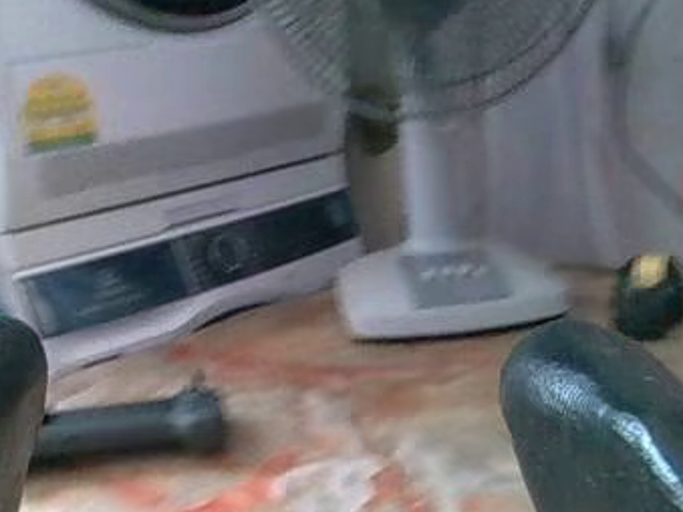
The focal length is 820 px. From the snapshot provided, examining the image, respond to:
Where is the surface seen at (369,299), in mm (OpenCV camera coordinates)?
(26, 44, 829)

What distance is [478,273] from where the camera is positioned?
86.5cm

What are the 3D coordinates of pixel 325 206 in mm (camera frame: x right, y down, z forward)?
(-23, -64, 1113)

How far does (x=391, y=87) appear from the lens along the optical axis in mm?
817

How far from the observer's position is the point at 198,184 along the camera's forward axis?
0.979 meters

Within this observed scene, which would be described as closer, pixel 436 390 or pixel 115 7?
pixel 436 390

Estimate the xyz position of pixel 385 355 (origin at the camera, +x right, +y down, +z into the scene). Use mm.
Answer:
(40, 94, 780)

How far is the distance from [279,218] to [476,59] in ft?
1.174

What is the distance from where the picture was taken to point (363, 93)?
804 millimetres

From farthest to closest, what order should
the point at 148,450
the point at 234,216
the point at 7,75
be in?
the point at 234,216 → the point at 7,75 → the point at 148,450

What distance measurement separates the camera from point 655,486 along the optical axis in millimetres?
74

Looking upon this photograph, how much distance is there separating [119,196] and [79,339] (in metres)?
0.167

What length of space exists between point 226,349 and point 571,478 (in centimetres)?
73.6

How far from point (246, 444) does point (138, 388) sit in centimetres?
16.3

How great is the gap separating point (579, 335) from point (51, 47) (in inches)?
33.06

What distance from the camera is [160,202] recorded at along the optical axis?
94.8 cm

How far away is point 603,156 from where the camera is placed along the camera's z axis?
3.149 feet

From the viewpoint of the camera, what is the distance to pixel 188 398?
0.606 m

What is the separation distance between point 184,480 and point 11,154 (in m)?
0.451

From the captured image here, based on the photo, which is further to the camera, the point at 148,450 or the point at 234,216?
the point at 234,216

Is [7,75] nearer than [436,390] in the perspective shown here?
No

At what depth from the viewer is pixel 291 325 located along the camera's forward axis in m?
0.879

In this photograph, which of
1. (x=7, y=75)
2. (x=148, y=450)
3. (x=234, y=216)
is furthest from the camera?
(x=234, y=216)
